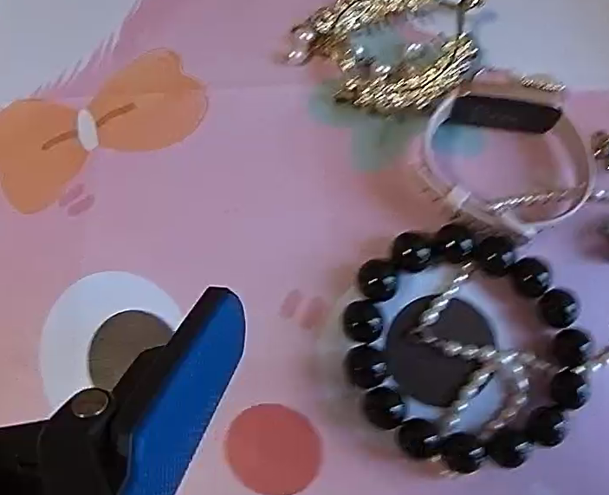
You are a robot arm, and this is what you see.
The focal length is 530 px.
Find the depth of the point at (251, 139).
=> About 211 millimetres.
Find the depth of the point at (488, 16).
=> About 218 millimetres.
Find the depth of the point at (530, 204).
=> About 195 millimetres.
